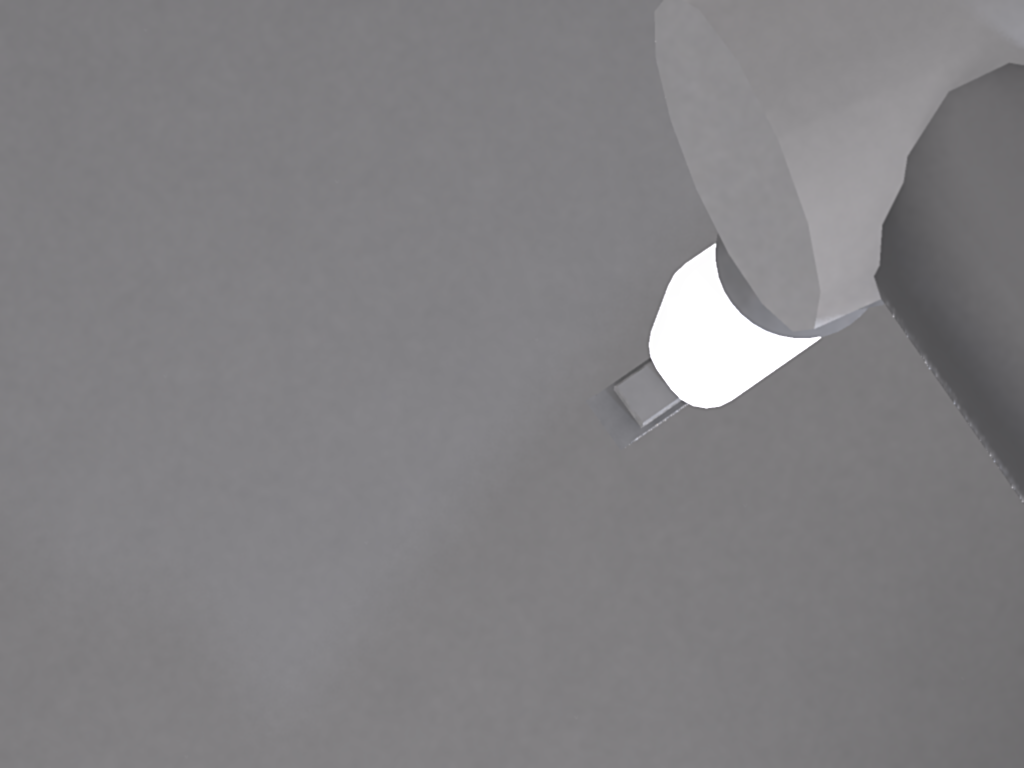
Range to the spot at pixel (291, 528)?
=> around 1.44 m
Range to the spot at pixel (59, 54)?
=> around 1.53 m
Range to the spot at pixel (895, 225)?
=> around 0.26 m
